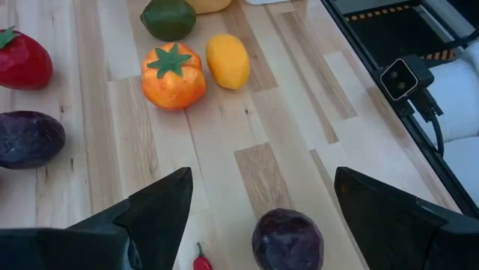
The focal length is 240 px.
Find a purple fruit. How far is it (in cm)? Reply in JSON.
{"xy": [288, 240], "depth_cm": 20.3}
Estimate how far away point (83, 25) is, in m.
0.36
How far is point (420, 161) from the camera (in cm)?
30.0
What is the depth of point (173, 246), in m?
0.09
